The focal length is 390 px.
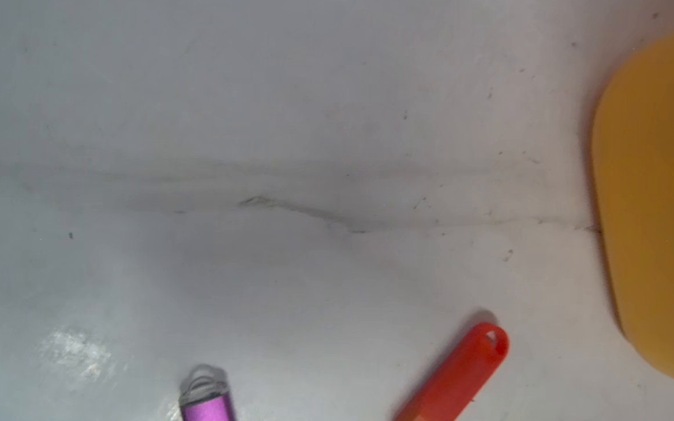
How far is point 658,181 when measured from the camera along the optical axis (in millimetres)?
145

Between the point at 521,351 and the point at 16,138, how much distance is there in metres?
0.208

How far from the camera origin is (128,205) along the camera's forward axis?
0.129 meters

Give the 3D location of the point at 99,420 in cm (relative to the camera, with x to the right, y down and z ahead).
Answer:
(-8.3, 6.9, 12.6)

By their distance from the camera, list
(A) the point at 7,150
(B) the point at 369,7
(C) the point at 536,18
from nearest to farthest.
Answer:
1. (A) the point at 7,150
2. (B) the point at 369,7
3. (C) the point at 536,18

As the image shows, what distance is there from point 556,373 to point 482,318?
48 mm

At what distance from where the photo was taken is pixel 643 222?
0.155m

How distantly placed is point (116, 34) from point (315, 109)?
0.070 metres

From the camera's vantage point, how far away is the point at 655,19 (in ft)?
0.625

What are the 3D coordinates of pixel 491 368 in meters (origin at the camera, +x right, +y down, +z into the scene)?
(0.063, 0.062, 0.160)

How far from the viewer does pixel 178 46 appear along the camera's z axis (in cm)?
13.4

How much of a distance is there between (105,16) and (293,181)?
7.9 cm

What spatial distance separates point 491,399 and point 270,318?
0.105 m

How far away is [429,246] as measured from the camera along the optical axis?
16.0 cm

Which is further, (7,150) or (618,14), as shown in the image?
(618,14)

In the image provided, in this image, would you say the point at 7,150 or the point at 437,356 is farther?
the point at 437,356

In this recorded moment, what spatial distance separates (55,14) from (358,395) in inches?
6.49

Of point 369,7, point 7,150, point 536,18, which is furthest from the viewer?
point 536,18

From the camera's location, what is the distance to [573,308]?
18.1cm

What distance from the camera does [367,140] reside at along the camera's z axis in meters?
0.153

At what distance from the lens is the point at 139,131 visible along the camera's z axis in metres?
0.130

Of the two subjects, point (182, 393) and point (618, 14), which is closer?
point (182, 393)

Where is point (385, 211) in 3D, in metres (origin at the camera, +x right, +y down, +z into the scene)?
(0.019, 0.001, 0.155)
